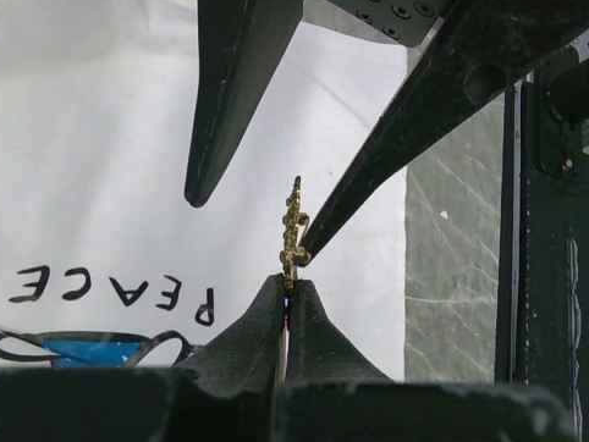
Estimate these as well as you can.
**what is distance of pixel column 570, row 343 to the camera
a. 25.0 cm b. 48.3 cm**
b. 48.3 cm

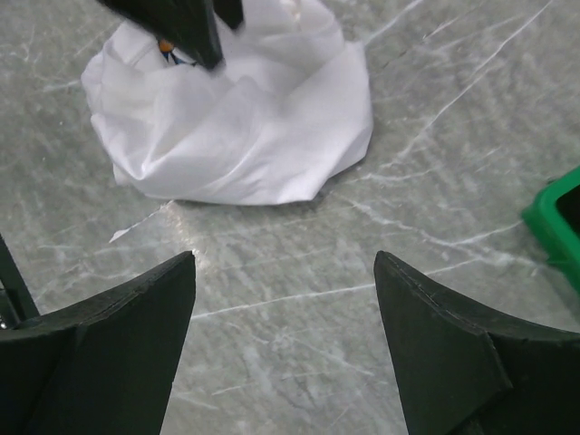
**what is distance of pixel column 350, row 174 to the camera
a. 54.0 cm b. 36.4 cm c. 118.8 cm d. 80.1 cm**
b. 36.4 cm

